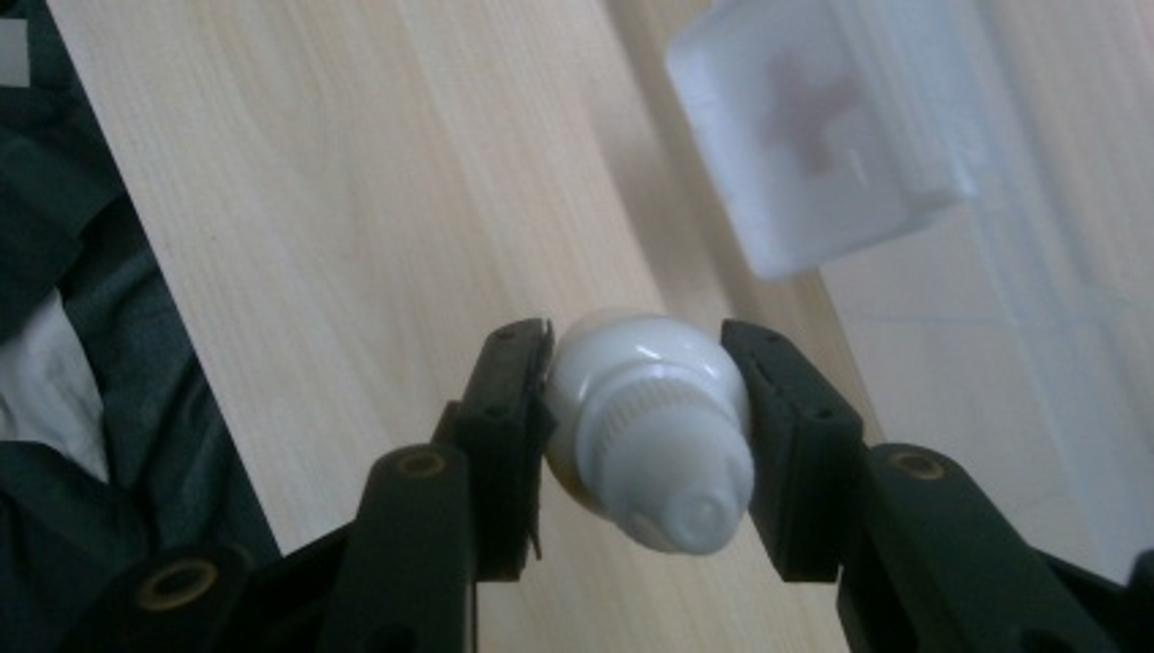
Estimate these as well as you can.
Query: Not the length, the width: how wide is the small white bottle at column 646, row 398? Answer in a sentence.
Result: The estimated width of the small white bottle at column 646, row 398 is 2.7 centimetres.
